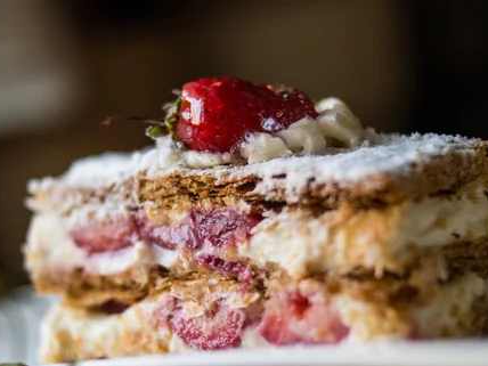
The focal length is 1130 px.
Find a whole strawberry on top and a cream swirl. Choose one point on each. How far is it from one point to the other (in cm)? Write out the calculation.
Whole strawberry on top: at (229, 113), depth ≈ 26.5 cm
Cream swirl: at (271, 144), depth ≈ 26.0 cm
Gap in the image plane ≈ 1.2 cm
Depth gap = 26.5 - 26.0 = 0.5 cm
Straight-line distance = √(gap in the image plane² + depth gap²) = √(1.2² + 0.5²) = 1.3 cm
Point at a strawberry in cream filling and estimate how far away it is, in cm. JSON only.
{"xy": [300, 320], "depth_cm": 25.0}
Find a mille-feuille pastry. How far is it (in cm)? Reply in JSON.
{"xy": [267, 232], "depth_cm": 25.4}
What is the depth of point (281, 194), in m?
0.25
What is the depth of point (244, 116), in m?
0.27
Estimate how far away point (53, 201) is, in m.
0.31
